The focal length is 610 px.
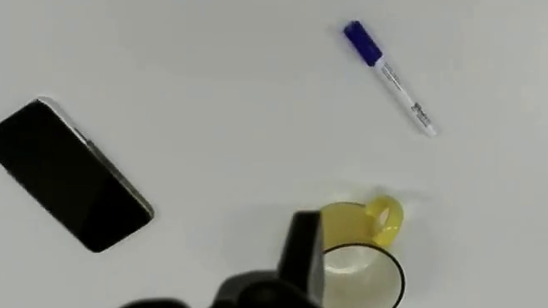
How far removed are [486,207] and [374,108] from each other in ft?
0.55

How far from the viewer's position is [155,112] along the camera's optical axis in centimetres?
57.1

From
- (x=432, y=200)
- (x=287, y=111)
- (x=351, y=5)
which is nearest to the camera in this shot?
(x=351, y=5)

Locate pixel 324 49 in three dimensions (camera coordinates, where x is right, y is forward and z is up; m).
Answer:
(0.045, 0.547, 0.093)

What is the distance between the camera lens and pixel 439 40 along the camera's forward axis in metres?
0.54

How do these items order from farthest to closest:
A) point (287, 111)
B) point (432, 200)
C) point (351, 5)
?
1. point (432, 200)
2. point (287, 111)
3. point (351, 5)

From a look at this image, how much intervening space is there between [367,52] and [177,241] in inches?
10.42

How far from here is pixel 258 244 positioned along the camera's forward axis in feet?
2.07

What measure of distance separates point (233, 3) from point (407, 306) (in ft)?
1.22

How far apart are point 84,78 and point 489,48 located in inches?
14.10

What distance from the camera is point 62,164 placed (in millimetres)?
584

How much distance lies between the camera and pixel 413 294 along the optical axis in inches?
25.92

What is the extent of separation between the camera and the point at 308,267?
5.03 inches

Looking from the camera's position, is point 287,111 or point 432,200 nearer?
point 287,111

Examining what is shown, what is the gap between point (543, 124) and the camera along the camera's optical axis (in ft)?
1.89

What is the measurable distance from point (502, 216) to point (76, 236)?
422mm

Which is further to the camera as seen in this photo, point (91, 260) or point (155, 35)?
point (91, 260)

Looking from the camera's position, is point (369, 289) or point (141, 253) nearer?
point (369, 289)

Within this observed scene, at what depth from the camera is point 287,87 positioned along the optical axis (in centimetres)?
56.1

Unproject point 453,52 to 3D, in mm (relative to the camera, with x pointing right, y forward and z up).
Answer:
(165, 546, 94)

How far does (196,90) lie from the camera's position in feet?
1.84

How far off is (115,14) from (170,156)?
5.26 inches

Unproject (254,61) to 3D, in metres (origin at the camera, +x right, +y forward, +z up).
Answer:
(-0.015, 0.551, 0.081)
